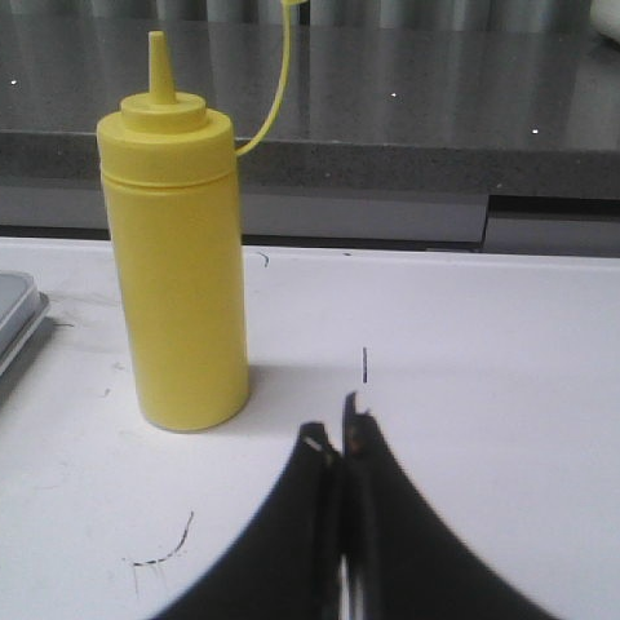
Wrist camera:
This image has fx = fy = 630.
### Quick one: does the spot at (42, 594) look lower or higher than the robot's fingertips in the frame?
Lower

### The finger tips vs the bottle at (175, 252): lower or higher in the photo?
Lower

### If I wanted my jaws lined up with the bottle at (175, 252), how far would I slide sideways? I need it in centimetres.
Left by 7.4 cm

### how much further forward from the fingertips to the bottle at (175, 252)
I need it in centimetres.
18.0 cm

